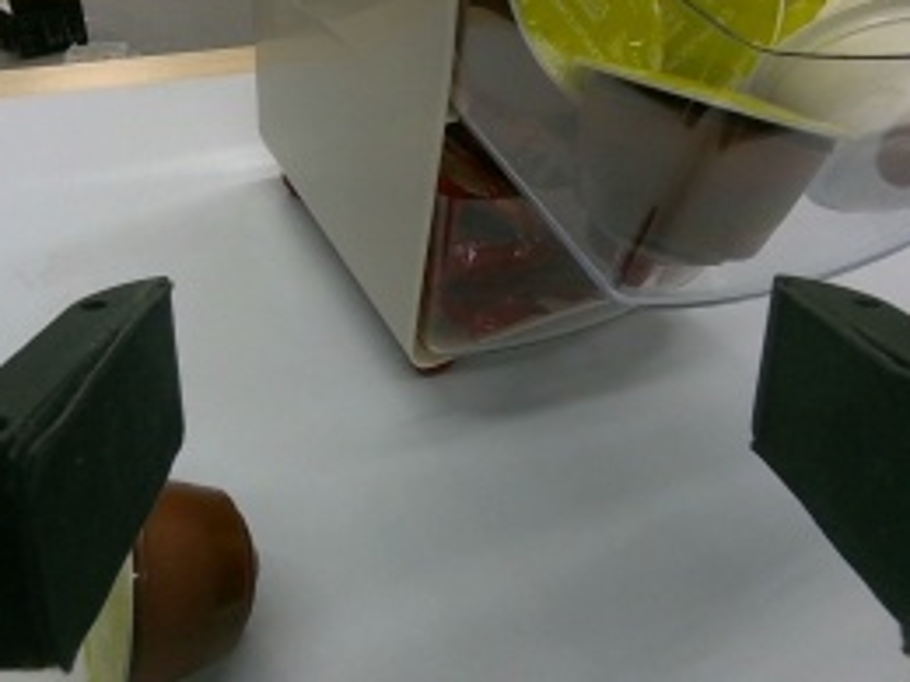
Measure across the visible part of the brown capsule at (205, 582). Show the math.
True size ≈ 2.5 cm
Endpoints: (138, 582), (253, 582)
Size in pixels = 253 − 138 = 115 px
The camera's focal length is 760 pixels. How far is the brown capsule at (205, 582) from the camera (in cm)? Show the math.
Depth = focal length × true size ÷ size in pixels = 760 × 2.5 ÷ 115 = 16.5 cm
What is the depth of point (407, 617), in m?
0.193
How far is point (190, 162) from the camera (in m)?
0.362
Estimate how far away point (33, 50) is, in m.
1.976
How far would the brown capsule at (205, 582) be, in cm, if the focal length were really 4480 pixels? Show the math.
Depth = focal length × true size ÷ size in pixels = 4480 × 2.5 ÷ 115 = 97.4 cm
